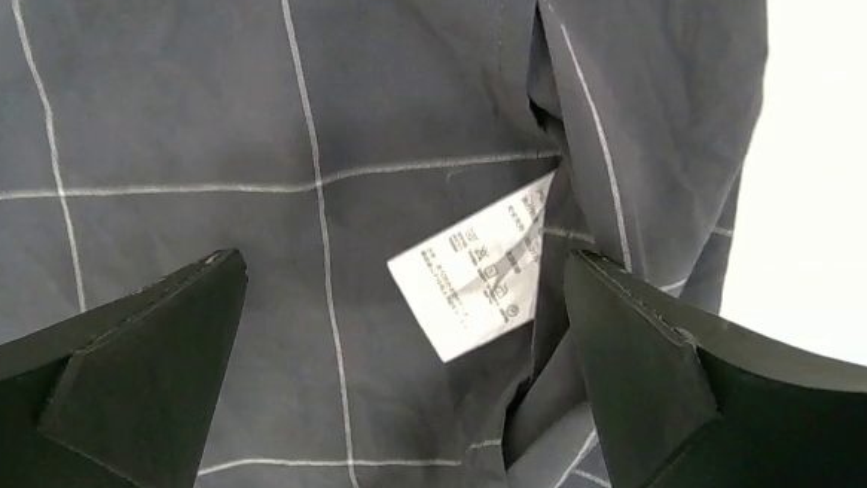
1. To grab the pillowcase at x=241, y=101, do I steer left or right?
left
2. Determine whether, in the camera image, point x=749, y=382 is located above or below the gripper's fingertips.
below
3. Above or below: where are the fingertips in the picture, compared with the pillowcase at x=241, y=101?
below
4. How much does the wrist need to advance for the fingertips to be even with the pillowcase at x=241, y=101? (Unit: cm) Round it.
5 centimeters
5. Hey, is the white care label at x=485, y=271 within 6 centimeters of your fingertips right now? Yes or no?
yes
